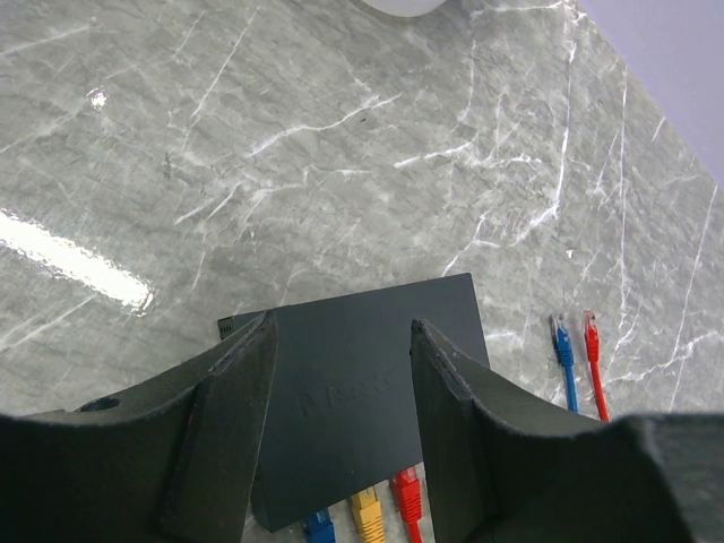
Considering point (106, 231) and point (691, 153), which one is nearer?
point (106, 231)

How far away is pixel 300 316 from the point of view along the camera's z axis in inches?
8.65

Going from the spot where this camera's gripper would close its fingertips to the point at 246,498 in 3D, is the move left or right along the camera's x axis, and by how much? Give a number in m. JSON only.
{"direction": "left", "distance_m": 0.024}

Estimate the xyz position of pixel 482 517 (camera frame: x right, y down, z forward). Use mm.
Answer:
(19, 37, 67)

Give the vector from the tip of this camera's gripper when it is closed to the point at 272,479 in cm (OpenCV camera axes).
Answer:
(-3.4, 7.5, 5.1)

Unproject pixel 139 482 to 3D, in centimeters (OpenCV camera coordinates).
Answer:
(-3.0, 2.9, 6.0)

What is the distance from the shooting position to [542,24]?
0.434 metres

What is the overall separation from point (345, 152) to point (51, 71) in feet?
0.511

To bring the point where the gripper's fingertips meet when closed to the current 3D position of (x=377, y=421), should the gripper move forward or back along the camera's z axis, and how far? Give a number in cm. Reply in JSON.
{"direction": "forward", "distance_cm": 8.4}

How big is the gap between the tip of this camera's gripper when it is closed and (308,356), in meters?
0.076

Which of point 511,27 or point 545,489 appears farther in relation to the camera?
point 511,27

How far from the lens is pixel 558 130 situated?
41.8cm

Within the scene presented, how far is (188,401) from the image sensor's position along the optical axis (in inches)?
3.13

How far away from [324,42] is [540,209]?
0.738 feet

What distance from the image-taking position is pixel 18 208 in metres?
0.186

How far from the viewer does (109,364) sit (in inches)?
7.67

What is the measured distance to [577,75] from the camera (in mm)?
455

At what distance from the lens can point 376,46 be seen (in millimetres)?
310

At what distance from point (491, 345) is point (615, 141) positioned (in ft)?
1.007

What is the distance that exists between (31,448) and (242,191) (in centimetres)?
20.9

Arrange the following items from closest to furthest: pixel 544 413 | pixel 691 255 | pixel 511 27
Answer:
pixel 544 413
pixel 511 27
pixel 691 255

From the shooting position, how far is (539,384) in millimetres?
346

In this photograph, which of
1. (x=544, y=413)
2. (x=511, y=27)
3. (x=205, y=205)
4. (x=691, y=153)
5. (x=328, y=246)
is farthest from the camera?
(x=691, y=153)

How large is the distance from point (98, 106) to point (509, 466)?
0.235 metres

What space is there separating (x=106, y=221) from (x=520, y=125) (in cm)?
33.5

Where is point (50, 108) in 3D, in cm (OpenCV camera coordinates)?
(-14.0, -7.5, 19.8)

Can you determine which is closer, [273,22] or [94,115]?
[94,115]
